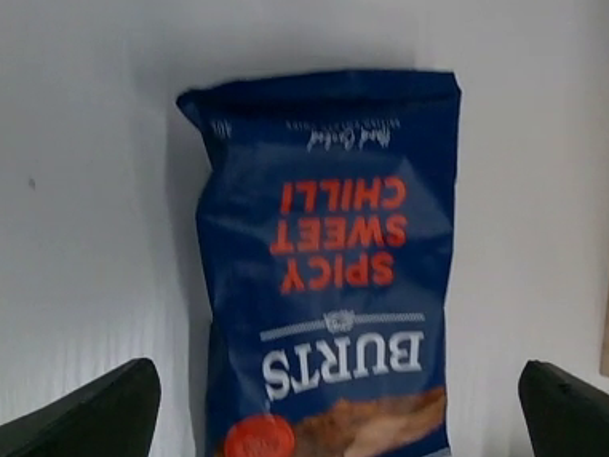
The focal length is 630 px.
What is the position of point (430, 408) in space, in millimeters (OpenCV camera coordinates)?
(61, 87, 292)

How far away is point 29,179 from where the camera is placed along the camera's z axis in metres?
0.229

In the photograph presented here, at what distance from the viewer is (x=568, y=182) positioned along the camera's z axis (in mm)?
375

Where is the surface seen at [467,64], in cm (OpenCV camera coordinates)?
(8.6, -8.5, 33.0)

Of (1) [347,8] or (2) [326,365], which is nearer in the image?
(2) [326,365]

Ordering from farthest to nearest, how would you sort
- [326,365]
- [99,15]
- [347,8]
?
[347,8] > [326,365] > [99,15]

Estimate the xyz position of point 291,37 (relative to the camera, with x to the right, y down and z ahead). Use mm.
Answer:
(-5, -82, 278)

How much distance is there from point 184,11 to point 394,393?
18.4 centimetres

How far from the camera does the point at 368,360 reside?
0.897ft

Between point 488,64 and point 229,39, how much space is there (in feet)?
0.487

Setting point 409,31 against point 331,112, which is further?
point 409,31

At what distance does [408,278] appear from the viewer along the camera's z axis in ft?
0.892

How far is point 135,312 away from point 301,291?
0.066 metres

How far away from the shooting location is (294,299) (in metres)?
0.255

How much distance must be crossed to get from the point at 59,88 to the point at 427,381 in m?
0.195

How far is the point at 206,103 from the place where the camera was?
22.8cm

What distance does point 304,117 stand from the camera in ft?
0.787

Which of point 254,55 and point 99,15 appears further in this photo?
point 254,55

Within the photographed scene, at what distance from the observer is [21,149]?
8.95 inches

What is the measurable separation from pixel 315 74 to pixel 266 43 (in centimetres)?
3.6

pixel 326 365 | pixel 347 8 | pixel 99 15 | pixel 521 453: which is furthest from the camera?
pixel 521 453

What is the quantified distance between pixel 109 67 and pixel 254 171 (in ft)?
0.216

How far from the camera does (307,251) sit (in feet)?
0.836
